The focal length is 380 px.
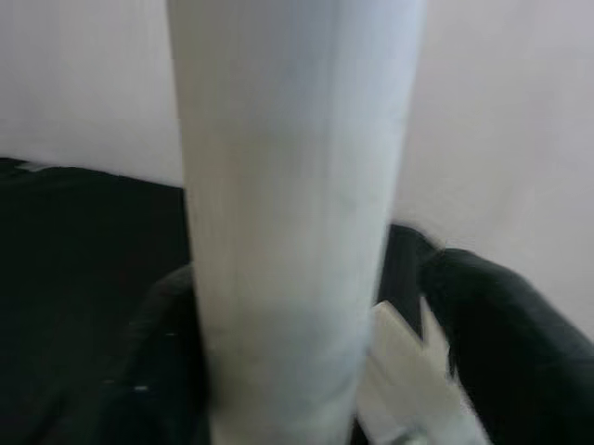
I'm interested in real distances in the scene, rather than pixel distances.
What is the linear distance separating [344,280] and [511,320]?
0.03 m

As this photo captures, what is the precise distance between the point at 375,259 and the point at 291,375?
26 millimetres

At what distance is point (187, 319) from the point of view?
0.07 m

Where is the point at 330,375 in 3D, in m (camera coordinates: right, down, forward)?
(0.006, 0.029, 0.071)

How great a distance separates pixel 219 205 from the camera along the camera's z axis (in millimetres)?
57

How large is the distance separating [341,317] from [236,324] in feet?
0.06

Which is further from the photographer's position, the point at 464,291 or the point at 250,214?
the point at 464,291

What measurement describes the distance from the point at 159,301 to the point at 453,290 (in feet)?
0.19

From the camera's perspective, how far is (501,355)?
0.217ft

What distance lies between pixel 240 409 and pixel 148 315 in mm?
26

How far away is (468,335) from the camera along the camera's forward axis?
0.245ft

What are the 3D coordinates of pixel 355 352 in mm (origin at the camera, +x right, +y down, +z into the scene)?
(11, 26, 75)

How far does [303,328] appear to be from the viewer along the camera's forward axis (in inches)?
2.46

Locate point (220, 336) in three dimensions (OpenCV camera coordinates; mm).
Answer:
(-14, 20, 67)

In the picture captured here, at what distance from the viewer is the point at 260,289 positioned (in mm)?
59

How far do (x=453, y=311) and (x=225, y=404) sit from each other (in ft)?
0.16

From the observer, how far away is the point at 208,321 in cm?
6.8

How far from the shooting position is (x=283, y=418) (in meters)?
0.07

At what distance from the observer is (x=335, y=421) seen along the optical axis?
0.08 metres
